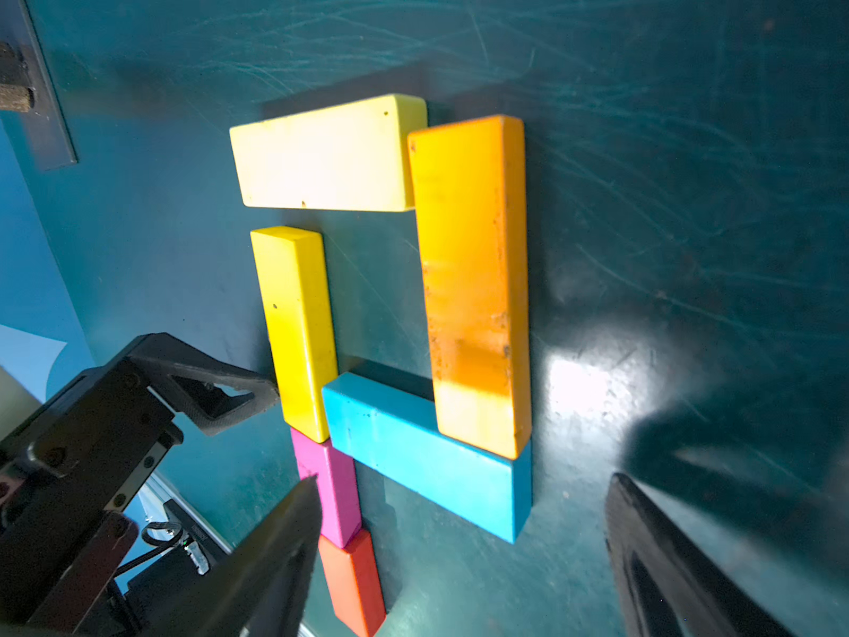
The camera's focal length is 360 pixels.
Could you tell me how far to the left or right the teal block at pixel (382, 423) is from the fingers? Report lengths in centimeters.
2.8 cm to the left
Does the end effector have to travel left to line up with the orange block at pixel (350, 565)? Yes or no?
yes
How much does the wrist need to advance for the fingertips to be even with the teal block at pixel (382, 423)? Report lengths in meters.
around 0.041 m
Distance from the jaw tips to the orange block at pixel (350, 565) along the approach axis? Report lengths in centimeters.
around 4.7 cm
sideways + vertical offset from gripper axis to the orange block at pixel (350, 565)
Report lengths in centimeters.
5.5 cm to the left, 10.7 cm down
